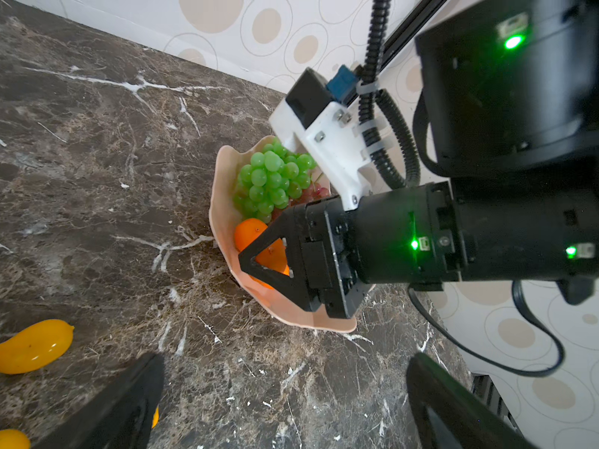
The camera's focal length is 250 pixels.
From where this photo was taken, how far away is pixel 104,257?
21.5 cm

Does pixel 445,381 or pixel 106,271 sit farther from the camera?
Pixel 106,271

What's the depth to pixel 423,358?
9.0 cm

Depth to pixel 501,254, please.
12.6 cm

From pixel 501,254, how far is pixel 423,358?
7.1 cm

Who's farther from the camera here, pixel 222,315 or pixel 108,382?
Pixel 222,315

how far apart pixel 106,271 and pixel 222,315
11.4 cm

